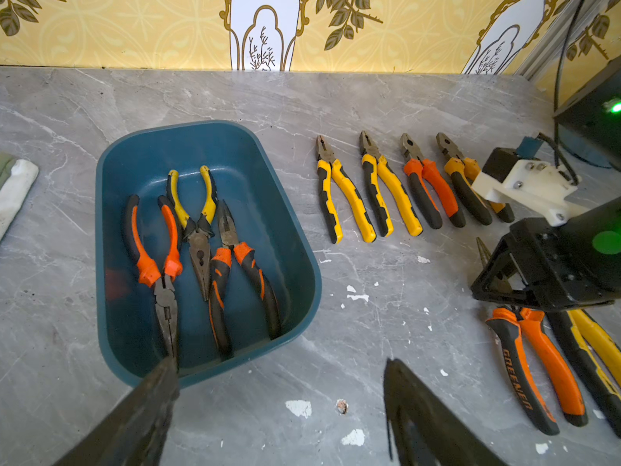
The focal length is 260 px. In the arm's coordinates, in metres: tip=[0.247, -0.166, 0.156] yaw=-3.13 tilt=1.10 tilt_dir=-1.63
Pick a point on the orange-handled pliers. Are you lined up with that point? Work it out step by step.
Orange-handled pliers: pixel (156, 280)
Spot straight below the gripper: (255, 403)
Error right in the image ~ -0.097 m
Error up in the image ~ 0.089 m
Image right, in the arm's axes = (cos(yaw), sin(yaw)) = (cos(-3.13), sin(-3.13)) = (-1.000, -0.012)
Image up, in the arm's axes = (-sin(yaw), cos(yaw)) = (0.012, -1.000)
Move = error right * image right + error up * image up = -0.097 * (-1.000, -0.012) + 0.089 * (0.012, -1.000) = (0.098, -0.088) m
New position = tip + move = (0.247, -0.166) + (0.098, -0.088) = (0.345, -0.254) m
Distance to move = sqrt(0.098**2 + (-0.088)**2) = 0.132 m
Lined up (within 0.02 m)? 0.132 >= 0.02, so no
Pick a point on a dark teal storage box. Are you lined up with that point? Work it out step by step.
Dark teal storage box: pixel (219, 144)
Spot straight below the gripper: (255, 403)
Error right in the image ~ -0.058 m
Error up in the image ~ 0.251 m
Image right, in the arm's axes = (cos(yaw), sin(yaw)) = (cos(-3.13), sin(-3.13)) = (-1.000, -0.012)
Image up, in the arm's axes = (-sin(yaw), cos(yaw)) = (0.012, -1.000)
Move = error right * image right + error up * image up = -0.058 * (-1.000, -0.012) + 0.251 * (0.012, -1.000) = (0.061, -0.250) m
New position = tip + move = (0.247, -0.166) + (0.061, -0.250) = (0.308, -0.416) m
Distance to move = sqrt(0.061**2 + (-0.250)**2) = 0.257 m
Lined up (within 0.02 m)? 0.257 >= 0.02, so no
